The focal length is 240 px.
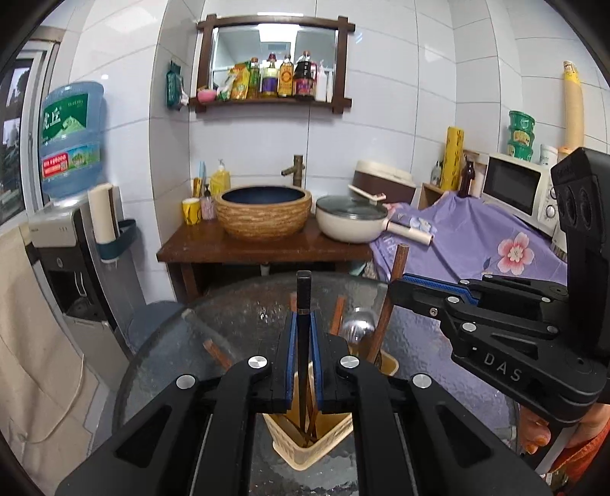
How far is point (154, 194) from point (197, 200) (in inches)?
10.79

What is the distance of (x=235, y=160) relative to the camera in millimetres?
1042

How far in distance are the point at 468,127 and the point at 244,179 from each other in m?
1.290

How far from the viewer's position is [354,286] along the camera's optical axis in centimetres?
62.9

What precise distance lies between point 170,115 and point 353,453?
1150 mm

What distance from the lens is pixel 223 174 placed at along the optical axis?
1.010 metres

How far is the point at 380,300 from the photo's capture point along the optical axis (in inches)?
22.82

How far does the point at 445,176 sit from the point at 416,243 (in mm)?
563

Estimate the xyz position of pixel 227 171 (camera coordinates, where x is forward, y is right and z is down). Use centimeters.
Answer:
(103.6, -37.4, -41.2)

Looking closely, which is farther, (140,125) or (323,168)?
(323,168)

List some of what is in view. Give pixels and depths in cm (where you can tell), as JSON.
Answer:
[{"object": "metal spoon", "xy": [357, 329], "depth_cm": 25.5}, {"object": "water dispenser", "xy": [73, 244]}, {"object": "woven basin", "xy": [264, 212], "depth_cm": 74.7}, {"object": "purple floral cloth", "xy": [477, 237], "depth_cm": 77.5}, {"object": "wooden counter", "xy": [263, 248], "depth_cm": 79.9}, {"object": "microwave", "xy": [520, 189]}]

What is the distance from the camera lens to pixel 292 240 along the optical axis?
0.865 metres

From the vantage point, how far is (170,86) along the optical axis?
0.592m

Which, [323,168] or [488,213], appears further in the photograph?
[323,168]

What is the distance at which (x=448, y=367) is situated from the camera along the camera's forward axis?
1.225ft

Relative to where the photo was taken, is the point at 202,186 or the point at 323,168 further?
the point at 323,168

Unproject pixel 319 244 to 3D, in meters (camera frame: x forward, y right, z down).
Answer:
(0.848, 0.054, -0.045)

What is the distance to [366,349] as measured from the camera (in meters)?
0.241
